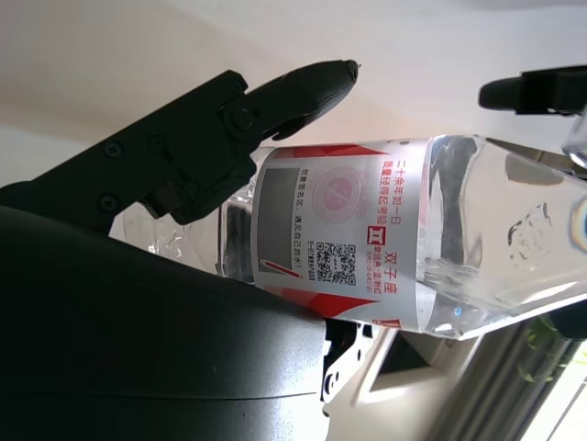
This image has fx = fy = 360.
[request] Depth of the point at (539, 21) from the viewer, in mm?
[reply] 206 mm
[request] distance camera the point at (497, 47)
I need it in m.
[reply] 0.261 m
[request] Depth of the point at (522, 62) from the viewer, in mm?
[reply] 273 mm
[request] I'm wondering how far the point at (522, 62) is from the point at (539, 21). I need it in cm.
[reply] 7.4 cm
